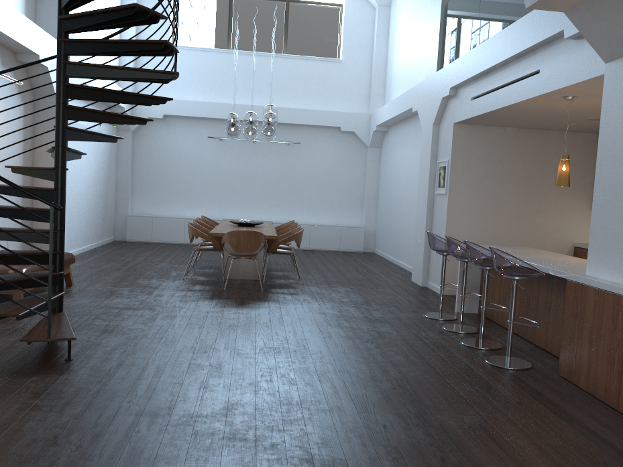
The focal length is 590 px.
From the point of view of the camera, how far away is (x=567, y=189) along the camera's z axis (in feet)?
28.8

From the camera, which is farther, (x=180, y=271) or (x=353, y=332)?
(x=180, y=271)

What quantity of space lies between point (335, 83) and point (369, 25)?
1622 millimetres

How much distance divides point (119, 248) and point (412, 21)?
7592 millimetres

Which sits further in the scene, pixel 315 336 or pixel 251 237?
pixel 251 237

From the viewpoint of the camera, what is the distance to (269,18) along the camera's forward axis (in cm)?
1457

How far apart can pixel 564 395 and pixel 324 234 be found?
1010 cm

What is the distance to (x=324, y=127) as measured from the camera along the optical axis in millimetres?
14549

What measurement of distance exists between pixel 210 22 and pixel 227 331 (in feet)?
35.1

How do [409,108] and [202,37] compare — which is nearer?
[409,108]

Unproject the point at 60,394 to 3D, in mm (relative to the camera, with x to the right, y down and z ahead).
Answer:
(-1622, 1046, 3865)

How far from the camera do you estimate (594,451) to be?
3.40m

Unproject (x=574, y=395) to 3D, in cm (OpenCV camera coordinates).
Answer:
(196, 121, 439)

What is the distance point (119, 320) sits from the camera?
6.01 m

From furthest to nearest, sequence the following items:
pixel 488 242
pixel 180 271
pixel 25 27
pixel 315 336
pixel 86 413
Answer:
1. pixel 180 271
2. pixel 488 242
3. pixel 25 27
4. pixel 315 336
5. pixel 86 413

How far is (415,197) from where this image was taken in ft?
36.5

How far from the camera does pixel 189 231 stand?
8.87 meters

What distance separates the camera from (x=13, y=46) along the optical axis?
7.50 metres

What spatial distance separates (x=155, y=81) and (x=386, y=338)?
3336 millimetres

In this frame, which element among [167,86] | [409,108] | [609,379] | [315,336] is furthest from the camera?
[167,86]

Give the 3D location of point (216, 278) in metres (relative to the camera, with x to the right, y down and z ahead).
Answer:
(-1.44, 0.69, 9.10)

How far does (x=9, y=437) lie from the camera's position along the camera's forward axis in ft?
10.5

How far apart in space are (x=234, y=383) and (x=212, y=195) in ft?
34.5
